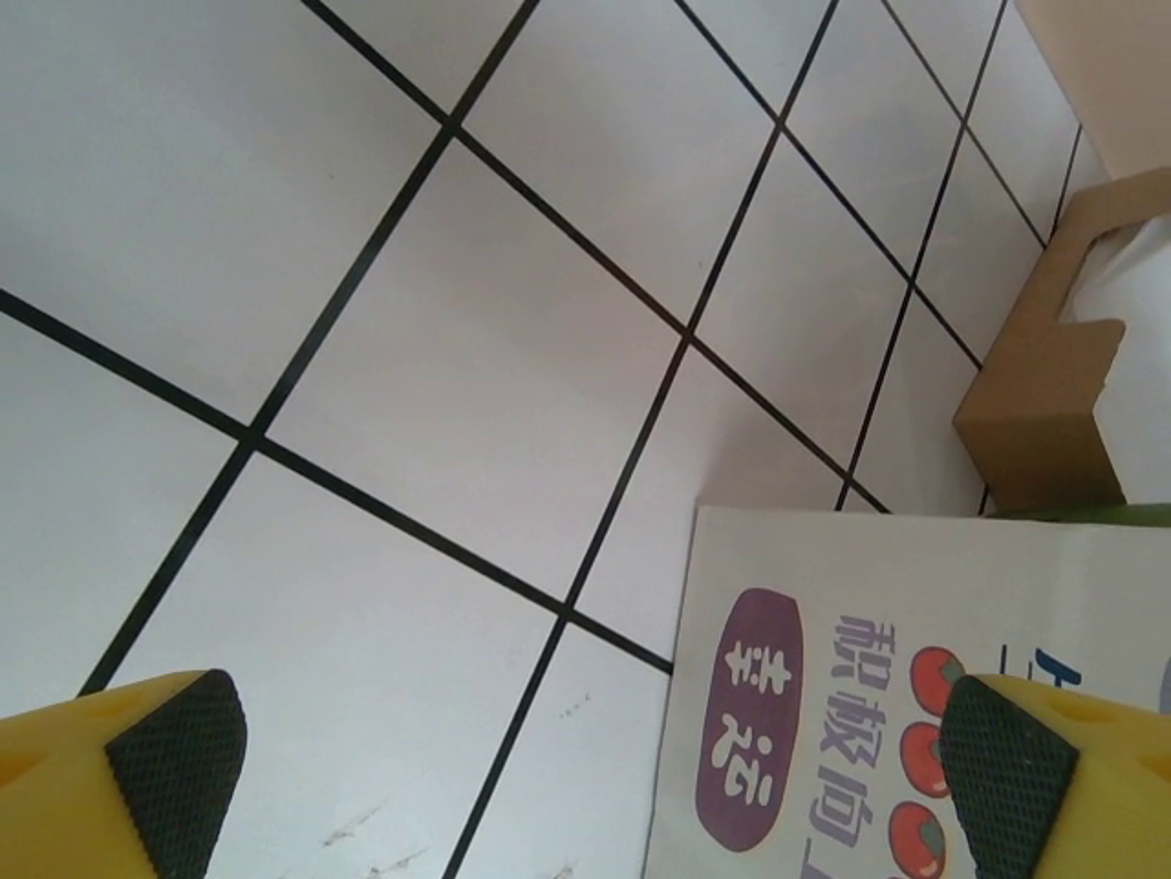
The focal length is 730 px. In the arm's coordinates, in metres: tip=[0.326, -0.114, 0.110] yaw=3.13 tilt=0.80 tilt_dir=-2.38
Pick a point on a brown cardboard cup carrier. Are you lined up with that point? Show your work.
Brown cardboard cup carrier: at (1027, 425)
Spot straight below the gripper: (340, 605)
Error right in the picture ≈ 0.283 m
Error up in the picture ≈ 0.055 m
Picture right, in the arm's axes = (cos(yaw), sin(yaw)) = (cos(3.13), sin(3.13)) = (-1.000, 0.012)
Picture up, in the arm's axes = (-sin(yaw), cos(yaw)) = (-0.012, -1.000)
Move = error right · picture right + error up · picture up = 0.283 · (-1.000, 0.012) + 0.055 · (-0.012, -1.000) = (-0.284, -0.052) m
Target = tip + move = (0.326, -0.114) + (-0.284, -0.052) = (0.042, -0.166) m
Length of the move = √((-0.284)² + (-0.052)²) = 0.289 m
Lined up (within 0.02 m)? 0.289 ≥ 0.02, so no
